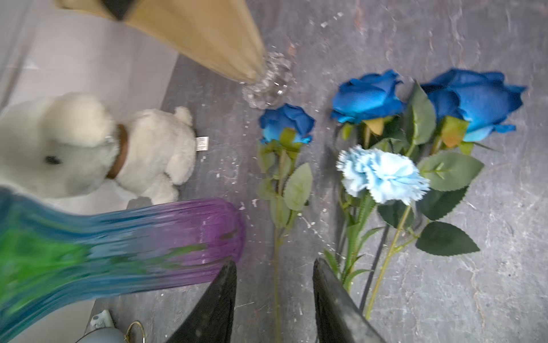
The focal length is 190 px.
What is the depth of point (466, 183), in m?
0.140
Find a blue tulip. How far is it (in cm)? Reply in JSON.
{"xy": [290, 116], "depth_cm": 21.3}
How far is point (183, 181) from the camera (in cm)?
36.9
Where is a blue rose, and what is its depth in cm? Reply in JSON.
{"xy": [471, 95], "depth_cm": 13.7}
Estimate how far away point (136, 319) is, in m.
0.365
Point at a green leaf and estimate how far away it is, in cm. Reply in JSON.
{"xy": [442, 239], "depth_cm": 15.0}
